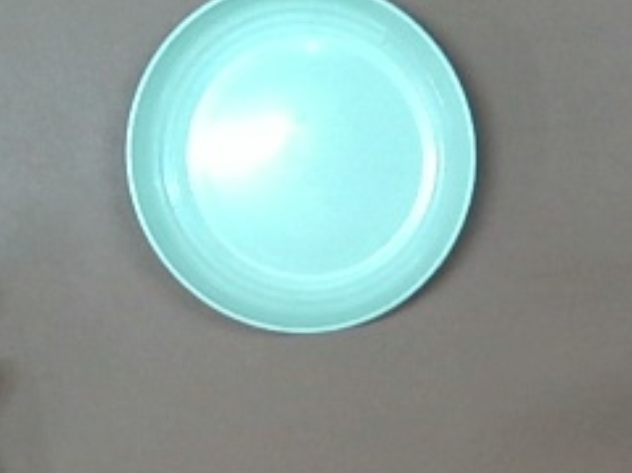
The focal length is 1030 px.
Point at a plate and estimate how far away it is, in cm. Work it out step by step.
Location: (305, 154)
Opposite edges: (144, 234), (458, 77)
Size in the image = √((458 − 144)² + (234 − 77)²) = 351 px
Physical size ≈ 19.9 cm
Distance from the camera = focal length × physical size ÷ size in the image = 1030 × 19.9 ÷ 351 = 58.4 cm
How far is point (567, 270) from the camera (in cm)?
61.4
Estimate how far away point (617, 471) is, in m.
0.637
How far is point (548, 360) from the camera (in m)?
0.624
